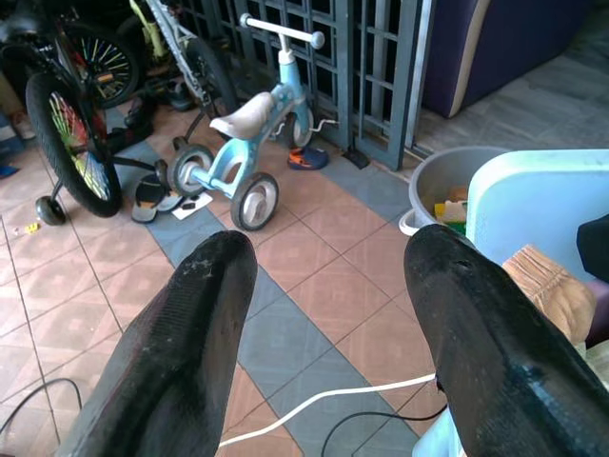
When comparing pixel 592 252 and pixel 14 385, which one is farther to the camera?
pixel 14 385

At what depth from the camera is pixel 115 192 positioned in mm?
1242

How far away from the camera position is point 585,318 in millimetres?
248

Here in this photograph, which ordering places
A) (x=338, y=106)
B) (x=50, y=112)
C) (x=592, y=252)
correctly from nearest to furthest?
(x=592, y=252), (x=50, y=112), (x=338, y=106)

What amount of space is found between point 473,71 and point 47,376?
59.90 inches

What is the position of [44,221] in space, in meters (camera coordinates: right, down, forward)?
(-0.827, -0.019, 1.212)

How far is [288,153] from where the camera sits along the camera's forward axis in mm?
1377

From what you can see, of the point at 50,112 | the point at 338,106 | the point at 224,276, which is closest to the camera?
the point at 224,276

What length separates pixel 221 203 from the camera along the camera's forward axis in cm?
124.2

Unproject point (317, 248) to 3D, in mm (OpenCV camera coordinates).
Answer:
(29, 58, 1093)

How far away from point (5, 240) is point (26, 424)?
0.64 metres

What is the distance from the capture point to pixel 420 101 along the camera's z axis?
1.22m

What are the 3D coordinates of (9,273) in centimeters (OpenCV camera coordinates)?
(-86.3, 13.4, 111.9)

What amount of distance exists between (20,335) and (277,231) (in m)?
0.71

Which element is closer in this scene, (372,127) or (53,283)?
(53,283)

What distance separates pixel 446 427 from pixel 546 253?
40.0cm

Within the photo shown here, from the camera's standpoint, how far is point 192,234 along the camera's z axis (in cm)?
116.4

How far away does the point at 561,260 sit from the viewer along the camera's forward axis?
0.33 meters

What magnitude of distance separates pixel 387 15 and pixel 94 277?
1079 mm

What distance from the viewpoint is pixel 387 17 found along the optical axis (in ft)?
3.38

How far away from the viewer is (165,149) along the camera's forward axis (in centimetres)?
145.5

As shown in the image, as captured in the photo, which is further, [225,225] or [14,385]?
[225,225]

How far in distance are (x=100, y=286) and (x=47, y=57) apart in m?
0.69
